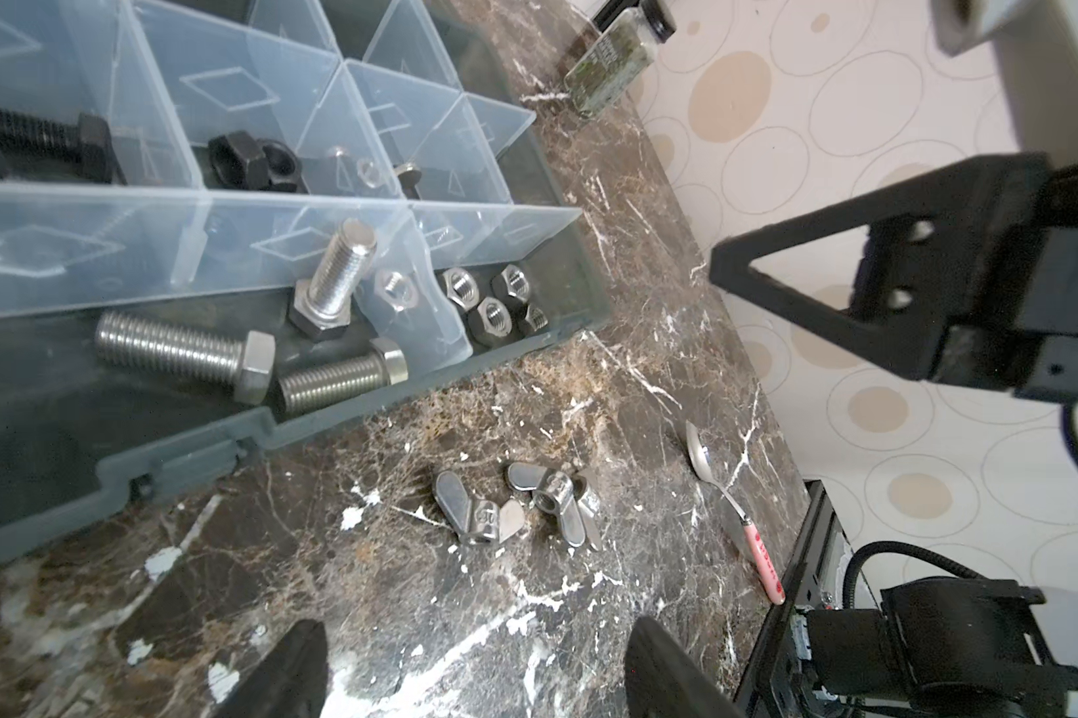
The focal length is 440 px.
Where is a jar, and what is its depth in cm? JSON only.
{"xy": [616, 58], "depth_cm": 44.5}
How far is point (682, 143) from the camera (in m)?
0.68
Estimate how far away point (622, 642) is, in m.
0.26
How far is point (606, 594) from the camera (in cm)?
26.4
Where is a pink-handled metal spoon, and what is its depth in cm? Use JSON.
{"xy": [699, 461], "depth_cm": 38.5}
